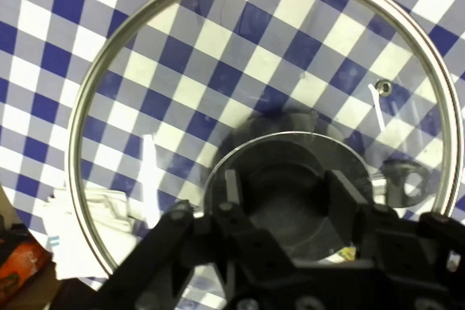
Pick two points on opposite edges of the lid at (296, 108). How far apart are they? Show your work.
True size ≈ 23.8 cm
Edge pixels: (69, 148), (451, 81)
Size in the image = sqrt((451 - 69)^2 + (148 - 81)^2) = 388 px
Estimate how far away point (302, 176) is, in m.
0.152
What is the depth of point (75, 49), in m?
0.470
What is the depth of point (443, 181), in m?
0.210
